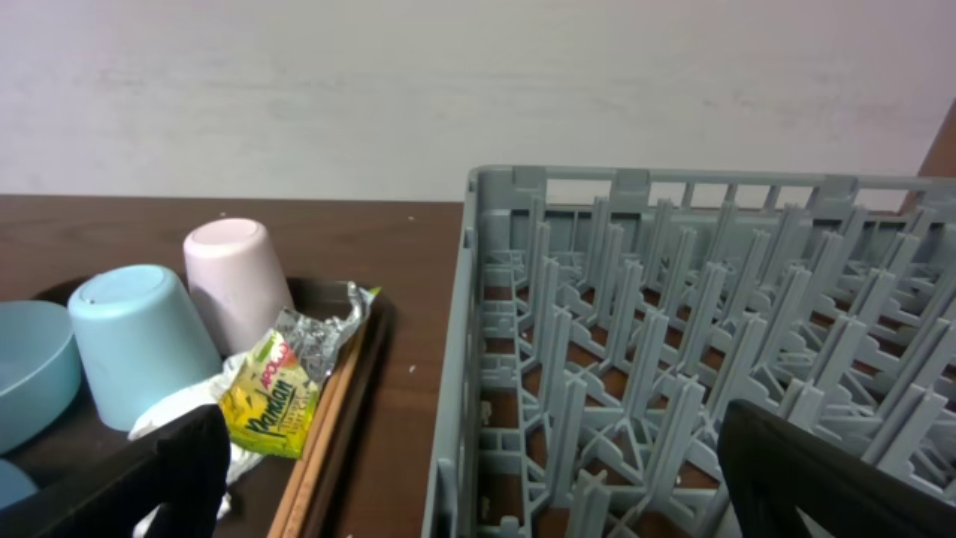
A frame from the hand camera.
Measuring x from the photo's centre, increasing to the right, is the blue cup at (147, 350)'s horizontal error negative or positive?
negative
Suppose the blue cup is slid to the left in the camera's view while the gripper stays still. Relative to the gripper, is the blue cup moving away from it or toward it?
away from it
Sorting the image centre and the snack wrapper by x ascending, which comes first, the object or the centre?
the object
